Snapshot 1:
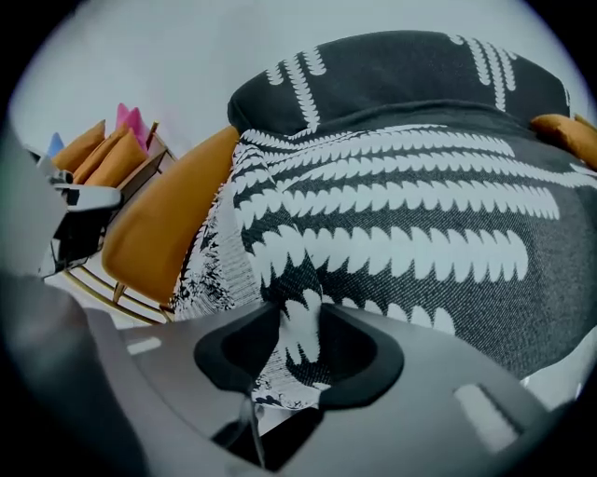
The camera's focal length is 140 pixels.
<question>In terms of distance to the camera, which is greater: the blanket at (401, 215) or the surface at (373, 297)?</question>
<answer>The blanket at (401, 215).</answer>
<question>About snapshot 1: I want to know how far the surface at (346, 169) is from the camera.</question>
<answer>Approx. 18.4 cm.</answer>
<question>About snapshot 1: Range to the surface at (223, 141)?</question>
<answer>Approx. 34.7 cm.</answer>
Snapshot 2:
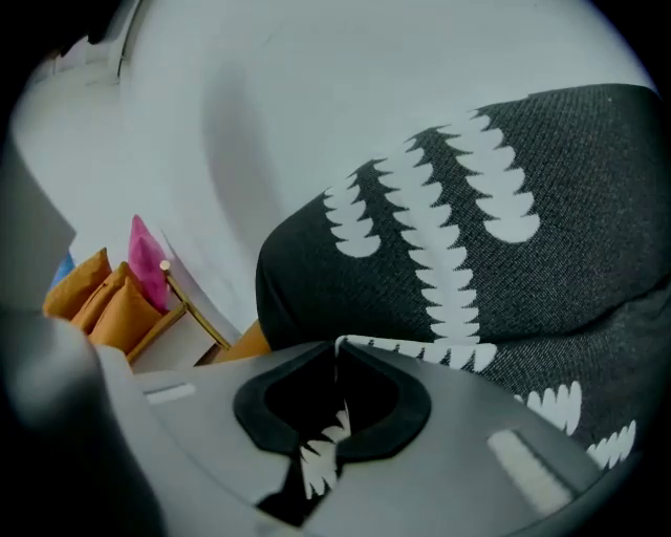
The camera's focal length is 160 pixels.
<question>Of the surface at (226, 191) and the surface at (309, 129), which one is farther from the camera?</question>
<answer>The surface at (226, 191).</answer>
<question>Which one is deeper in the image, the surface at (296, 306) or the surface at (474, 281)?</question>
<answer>The surface at (296, 306).</answer>
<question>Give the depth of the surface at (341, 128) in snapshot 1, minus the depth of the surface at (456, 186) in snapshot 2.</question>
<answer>24.9 cm.</answer>
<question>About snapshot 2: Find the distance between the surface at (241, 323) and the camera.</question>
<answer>Approx. 64.7 cm.</answer>
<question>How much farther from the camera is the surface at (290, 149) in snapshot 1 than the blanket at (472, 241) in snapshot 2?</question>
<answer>30.5 cm.</answer>
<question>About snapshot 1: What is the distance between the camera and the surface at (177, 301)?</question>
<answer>Approx. 20.5 cm.</answer>
